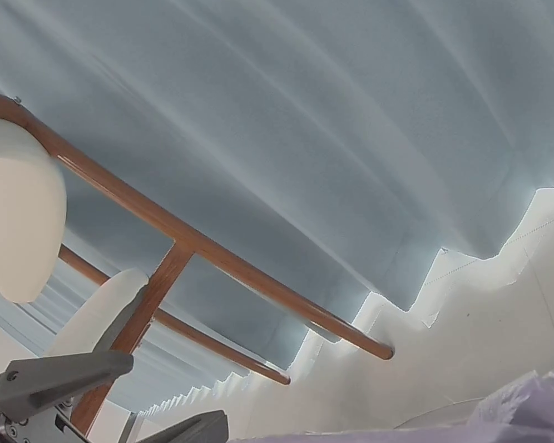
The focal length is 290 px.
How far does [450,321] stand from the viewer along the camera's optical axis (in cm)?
38.4

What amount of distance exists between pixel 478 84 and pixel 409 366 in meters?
0.439

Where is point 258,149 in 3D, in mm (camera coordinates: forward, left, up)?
(405, 27, 97)

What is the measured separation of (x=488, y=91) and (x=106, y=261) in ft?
2.462

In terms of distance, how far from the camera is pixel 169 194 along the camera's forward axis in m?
0.531

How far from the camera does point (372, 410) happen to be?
0.400m

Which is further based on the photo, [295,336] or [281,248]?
[295,336]

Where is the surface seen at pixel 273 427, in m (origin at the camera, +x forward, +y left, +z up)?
(0.606, 0.036, -0.495)

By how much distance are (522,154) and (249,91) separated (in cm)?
40.2

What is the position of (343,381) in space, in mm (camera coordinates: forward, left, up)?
(509, -121, -318)

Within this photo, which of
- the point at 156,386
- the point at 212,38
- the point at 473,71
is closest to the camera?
the point at 473,71

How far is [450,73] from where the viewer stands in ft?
0.993

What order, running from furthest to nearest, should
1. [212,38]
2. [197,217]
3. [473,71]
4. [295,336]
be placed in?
[295,336]
[197,217]
[212,38]
[473,71]

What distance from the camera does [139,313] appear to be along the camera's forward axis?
14.27 inches

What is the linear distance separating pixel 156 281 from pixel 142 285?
30 mm

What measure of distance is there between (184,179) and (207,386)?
39.69 inches

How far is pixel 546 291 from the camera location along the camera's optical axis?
0.267 m

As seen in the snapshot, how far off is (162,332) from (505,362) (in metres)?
0.872

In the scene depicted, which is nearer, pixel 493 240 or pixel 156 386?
pixel 493 240

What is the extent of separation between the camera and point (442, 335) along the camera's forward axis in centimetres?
37.9

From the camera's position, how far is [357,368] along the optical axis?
50.2cm

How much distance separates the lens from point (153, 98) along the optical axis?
37.5 cm

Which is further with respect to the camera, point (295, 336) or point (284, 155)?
point (295, 336)
